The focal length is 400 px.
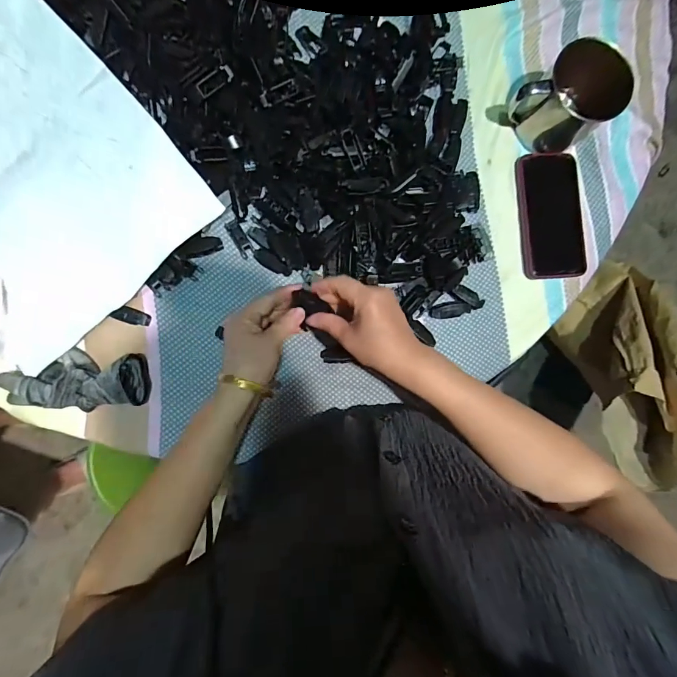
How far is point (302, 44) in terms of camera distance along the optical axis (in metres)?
0.50

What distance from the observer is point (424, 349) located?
37.8cm

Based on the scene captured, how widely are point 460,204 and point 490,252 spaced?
0.07 metres

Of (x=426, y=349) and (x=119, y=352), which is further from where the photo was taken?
(x=119, y=352)

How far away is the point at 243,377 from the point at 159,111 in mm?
354

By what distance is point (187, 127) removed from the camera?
0.46 m

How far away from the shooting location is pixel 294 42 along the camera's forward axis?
497mm

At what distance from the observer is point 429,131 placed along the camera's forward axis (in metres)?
0.51

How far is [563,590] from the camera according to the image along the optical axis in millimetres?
204

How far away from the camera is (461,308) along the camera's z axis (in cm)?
50.3

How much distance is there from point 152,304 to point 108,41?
29.7 cm

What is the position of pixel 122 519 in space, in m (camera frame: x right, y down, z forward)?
(-0.183, 0.153, 0.339)

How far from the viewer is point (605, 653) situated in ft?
0.60

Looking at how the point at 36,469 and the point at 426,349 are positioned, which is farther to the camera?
the point at 36,469

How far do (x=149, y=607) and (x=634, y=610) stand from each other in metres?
0.29

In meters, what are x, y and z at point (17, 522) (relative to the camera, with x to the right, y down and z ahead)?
(-0.621, 0.356, 0.776)

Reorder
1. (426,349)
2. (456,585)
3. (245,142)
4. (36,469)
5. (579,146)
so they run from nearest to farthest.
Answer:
1. (456,585)
2. (426,349)
3. (245,142)
4. (579,146)
5. (36,469)

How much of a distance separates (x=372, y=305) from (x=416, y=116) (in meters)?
0.28

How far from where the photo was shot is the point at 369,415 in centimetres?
44.2

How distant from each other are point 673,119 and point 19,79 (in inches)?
86.31

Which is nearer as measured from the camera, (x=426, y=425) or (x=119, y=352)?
(x=426, y=425)

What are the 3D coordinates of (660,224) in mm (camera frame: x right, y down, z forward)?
(1167, -413, 1457)

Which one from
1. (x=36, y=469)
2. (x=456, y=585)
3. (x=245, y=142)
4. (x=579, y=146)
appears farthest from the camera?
(x=36, y=469)
